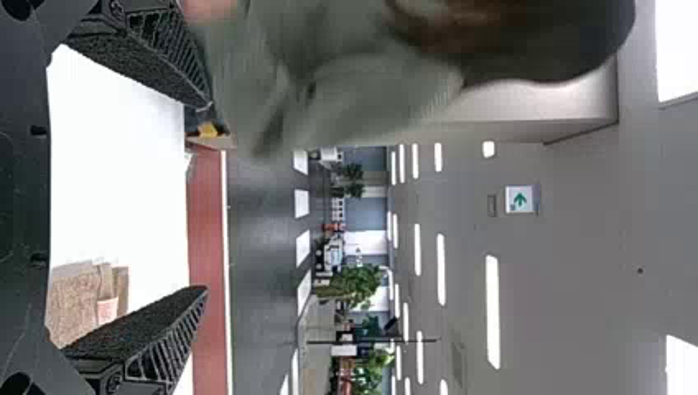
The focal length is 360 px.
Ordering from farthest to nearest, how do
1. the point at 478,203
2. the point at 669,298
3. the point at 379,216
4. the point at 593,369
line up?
the point at 379,216
the point at 478,203
the point at 593,369
the point at 669,298

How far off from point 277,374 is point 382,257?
610.6 cm

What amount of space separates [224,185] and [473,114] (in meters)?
2.140

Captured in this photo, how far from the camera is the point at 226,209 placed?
3194mm

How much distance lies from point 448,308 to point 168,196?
6193mm

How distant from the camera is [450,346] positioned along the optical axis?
19.782 feet

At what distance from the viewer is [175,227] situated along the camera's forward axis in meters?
0.613

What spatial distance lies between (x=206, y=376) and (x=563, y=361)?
2.764 metres

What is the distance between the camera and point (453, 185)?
561.5 centimetres

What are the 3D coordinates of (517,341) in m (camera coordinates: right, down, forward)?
(1.674, 1.447, 3.517)

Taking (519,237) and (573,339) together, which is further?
(519,237)

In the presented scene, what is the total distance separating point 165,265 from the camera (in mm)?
579

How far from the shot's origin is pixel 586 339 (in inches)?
96.60

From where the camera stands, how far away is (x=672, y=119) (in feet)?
5.732

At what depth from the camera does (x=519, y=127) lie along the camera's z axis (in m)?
2.299

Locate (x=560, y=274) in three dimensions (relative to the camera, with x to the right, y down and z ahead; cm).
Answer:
(164.6, 60.8, 275.8)

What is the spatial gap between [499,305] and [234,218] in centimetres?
299.1

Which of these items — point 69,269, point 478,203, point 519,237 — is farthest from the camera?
point 478,203

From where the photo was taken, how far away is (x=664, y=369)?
72.85 inches

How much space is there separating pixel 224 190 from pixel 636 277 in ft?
9.826

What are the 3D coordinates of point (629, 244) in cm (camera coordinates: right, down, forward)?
(162.8, 28.1, 204.8)

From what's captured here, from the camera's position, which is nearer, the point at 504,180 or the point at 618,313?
the point at 618,313

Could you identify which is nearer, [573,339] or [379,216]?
[573,339]
